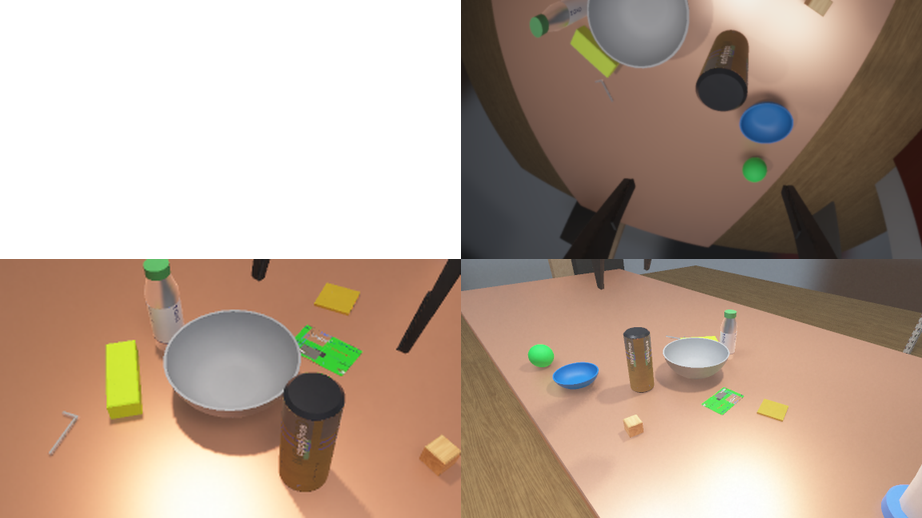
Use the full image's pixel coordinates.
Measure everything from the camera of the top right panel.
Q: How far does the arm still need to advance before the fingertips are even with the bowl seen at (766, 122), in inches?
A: 9.8
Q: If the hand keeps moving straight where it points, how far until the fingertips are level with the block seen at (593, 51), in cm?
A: 22.4
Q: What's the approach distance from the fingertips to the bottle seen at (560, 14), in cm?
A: 13.4
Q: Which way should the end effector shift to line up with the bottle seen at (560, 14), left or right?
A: left
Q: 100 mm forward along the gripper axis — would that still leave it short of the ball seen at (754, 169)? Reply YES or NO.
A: YES.
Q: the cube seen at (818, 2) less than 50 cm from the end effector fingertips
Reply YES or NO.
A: YES.
